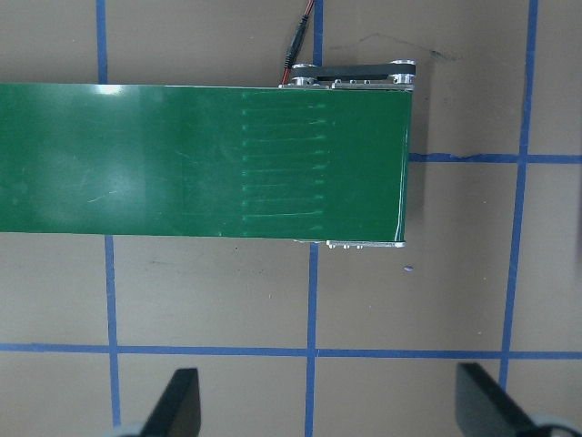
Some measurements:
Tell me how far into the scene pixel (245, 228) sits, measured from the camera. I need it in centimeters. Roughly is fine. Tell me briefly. The distance from the camera to pixel (245, 228) is 43 cm.
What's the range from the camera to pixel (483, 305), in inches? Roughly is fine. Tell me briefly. The range from the camera to pixel (483, 305) is 20 in.
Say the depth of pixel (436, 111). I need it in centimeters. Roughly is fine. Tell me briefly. From where the picture was taken, pixel (436, 111) is about 48 cm away.
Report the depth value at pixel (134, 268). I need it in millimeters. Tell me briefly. The z-distance from the camera to pixel (134, 268) is 509 mm.
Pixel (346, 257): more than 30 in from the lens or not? No.
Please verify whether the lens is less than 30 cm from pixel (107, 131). No.
